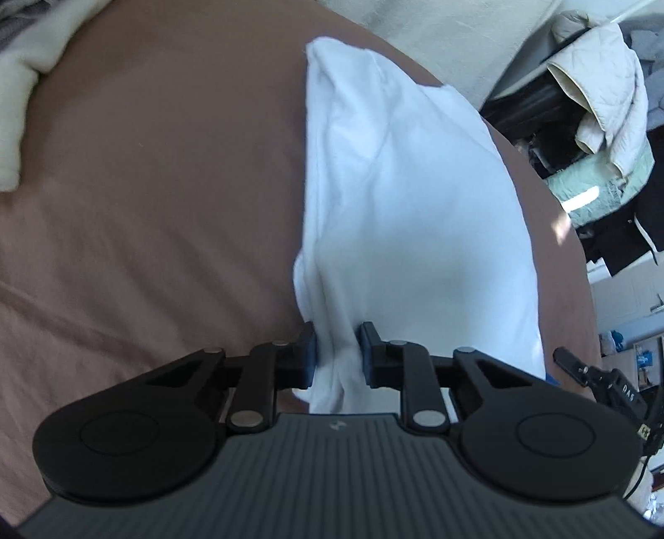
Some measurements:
Question: Work out which of the white garment at (407, 199) and the brown bed sheet at (144, 207) is closer to the camera.
Answer: the brown bed sheet

Question: Work out which of the spot at (258, 65) and the spot at (156, 135) is closer to the camera.
Answer: the spot at (156, 135)

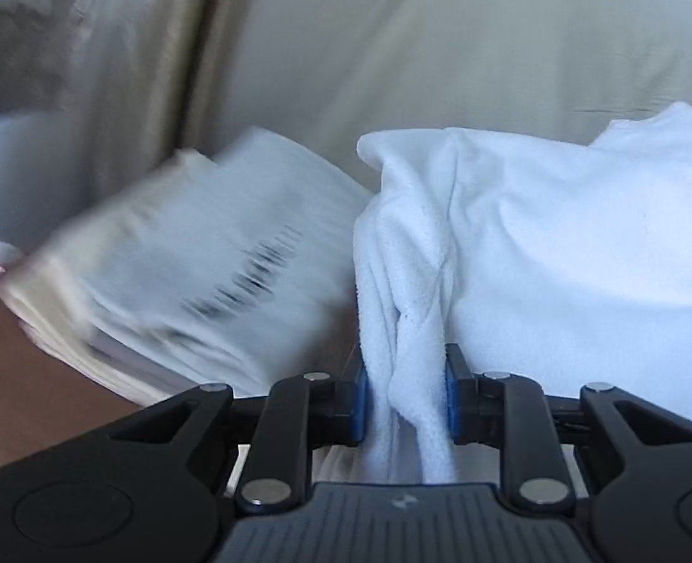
Question: Work out which of the white fleece garment at (586, 257) and the spot at (513, 492) is closer to the camera.
Answer: the spot at (513, 492)

Question: Work out which of the spot at (438, 497) and the spot at (459, 65) is closer to the camera.
Answer: the spot at (438, 497)

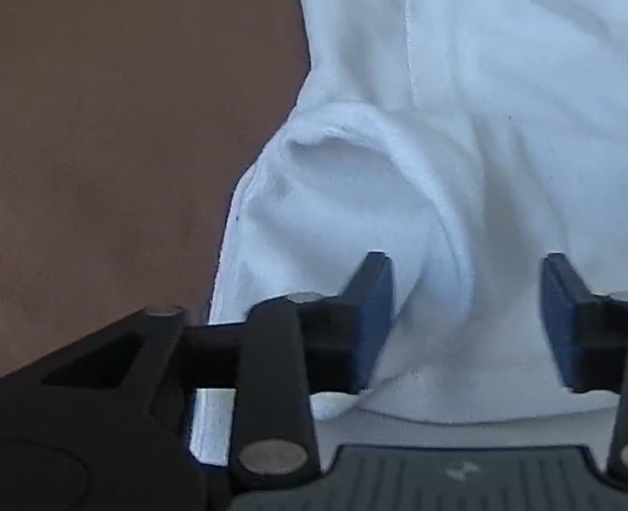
Question: Work out which of the spot at (68, 301) and the white shirt at (625, 120) is closer to the camera.
Answer: the spot at (68, 301)

Question: Work out which of the brown bed at (41, 31) and the spot at (116, 252) is closer to the camera.
Answer: the spot at (116, 252)

